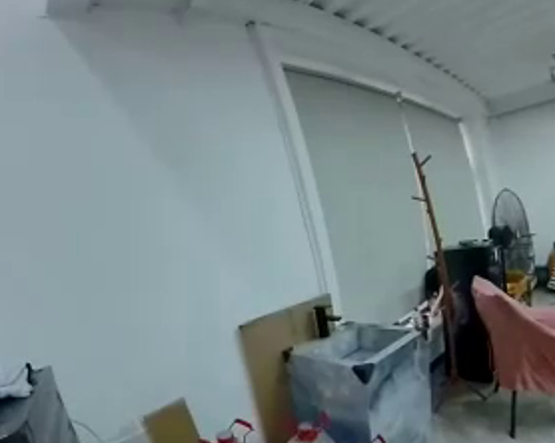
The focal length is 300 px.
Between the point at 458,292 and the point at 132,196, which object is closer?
the point at 132,196

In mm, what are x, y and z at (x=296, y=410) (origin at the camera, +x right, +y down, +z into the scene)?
(126, 929, 1328)

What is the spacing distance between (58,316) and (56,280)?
13.4cm

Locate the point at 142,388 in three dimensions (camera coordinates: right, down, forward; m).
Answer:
(-0.526, 0.637, 0.980)

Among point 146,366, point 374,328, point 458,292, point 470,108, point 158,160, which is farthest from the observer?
point 470,108

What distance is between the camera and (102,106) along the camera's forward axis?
1.175 metres

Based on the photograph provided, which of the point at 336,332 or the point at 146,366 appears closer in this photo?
the point at 146,366

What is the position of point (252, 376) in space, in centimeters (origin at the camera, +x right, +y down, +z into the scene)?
(-10.0, 70.6, 126.8)

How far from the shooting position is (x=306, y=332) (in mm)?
1488

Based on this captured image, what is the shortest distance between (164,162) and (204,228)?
33.3 cm

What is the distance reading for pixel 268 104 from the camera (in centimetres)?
172.7

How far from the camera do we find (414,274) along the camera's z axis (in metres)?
2.636

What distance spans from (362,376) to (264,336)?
0.505m

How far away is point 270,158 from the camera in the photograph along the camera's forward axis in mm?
1643

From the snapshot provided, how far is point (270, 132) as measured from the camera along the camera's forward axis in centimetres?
168.6

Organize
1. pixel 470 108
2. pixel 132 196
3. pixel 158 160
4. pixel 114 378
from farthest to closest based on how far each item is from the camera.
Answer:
pixel 470 108 > pixel 158 160 > pixel 132 196 > pixel 114 378

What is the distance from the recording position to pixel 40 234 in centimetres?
91.5

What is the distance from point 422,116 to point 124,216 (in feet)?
10.658

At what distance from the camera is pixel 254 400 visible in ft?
4.088

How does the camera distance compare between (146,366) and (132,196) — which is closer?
(146,366)

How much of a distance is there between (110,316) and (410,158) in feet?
9.369

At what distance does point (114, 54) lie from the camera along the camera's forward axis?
1261 millimetres

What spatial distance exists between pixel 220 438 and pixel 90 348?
0.593 m
